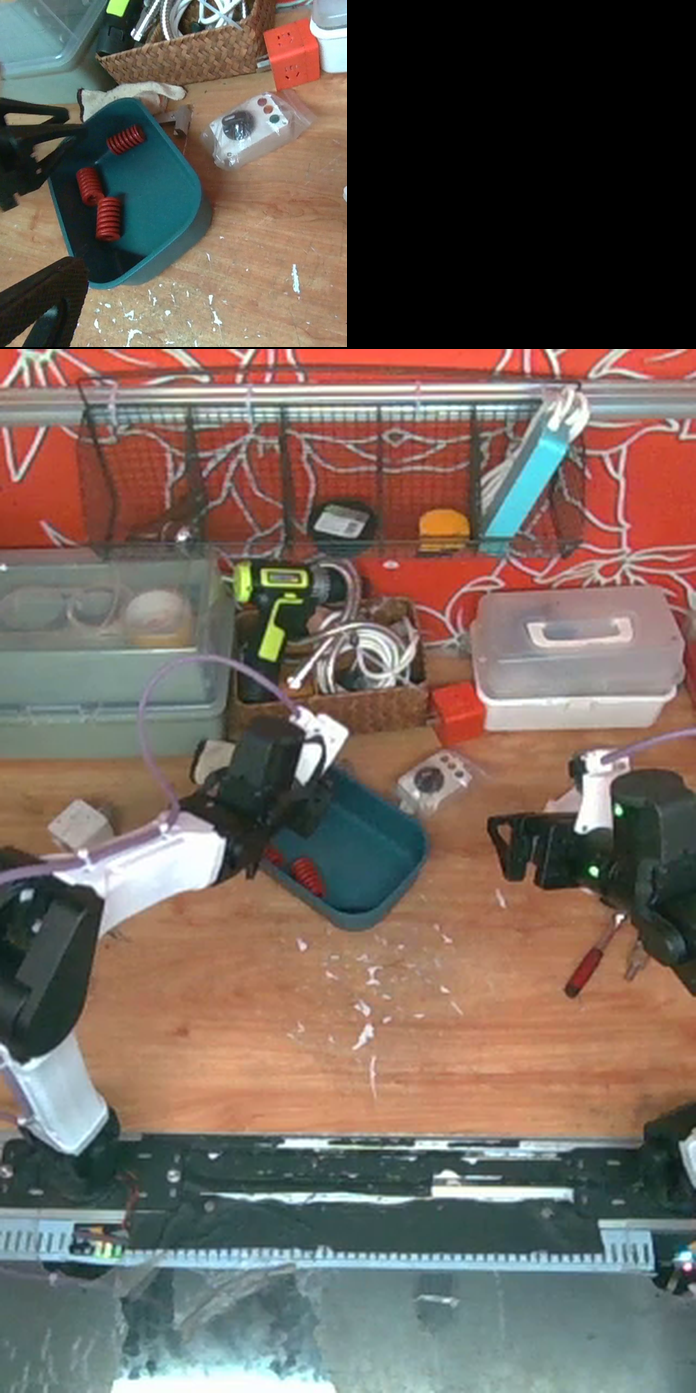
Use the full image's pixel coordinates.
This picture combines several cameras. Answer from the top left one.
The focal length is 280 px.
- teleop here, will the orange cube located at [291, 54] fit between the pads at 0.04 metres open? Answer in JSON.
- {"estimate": false}
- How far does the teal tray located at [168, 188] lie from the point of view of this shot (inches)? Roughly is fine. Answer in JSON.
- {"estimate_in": 15}
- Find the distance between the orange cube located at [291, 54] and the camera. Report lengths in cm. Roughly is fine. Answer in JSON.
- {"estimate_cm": 34}
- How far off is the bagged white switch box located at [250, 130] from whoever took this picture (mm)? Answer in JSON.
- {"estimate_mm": 326}
